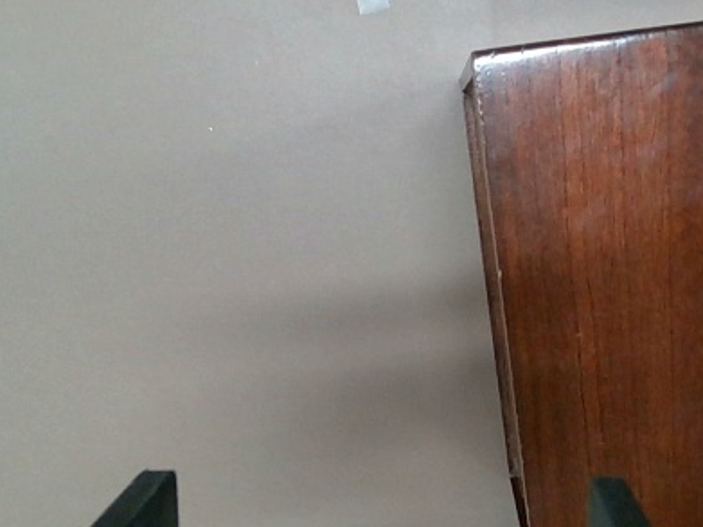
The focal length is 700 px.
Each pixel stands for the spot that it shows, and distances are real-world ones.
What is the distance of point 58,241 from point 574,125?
44.4 cm

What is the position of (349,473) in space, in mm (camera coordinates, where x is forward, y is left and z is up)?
(613, 0, -181)

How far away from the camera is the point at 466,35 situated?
1.747ft

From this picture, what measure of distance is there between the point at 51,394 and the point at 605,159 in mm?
508

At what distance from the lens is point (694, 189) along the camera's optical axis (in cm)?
33.6

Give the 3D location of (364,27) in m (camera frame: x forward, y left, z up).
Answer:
(0.540, -0.010, 0.185)

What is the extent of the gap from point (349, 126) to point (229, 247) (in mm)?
140

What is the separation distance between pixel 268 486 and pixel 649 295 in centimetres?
39.6

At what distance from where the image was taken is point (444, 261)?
56.9 centimetres

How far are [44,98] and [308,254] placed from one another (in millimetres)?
246

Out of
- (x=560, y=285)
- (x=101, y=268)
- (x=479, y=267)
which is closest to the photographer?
(x=560, y=285)

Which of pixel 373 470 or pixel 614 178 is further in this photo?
pixel 373 470

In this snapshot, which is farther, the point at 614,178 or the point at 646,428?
the point at 646,428

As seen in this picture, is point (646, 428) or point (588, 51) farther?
point (646, 428)

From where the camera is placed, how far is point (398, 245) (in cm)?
57.1

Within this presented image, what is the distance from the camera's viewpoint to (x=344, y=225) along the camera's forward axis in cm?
57.3

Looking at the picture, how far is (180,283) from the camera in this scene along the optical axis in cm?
59.8

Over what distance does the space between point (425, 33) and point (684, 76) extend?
252 mm

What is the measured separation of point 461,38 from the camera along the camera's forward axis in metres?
0.533

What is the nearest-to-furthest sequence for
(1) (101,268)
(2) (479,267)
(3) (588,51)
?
(3) (588,51), (2) (479,267), (1) (101,268)

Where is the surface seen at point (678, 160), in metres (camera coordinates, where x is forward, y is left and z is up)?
(0.334, -0.165, 0.052)

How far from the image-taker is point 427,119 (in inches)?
21.60

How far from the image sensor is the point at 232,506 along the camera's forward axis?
2.070 ft
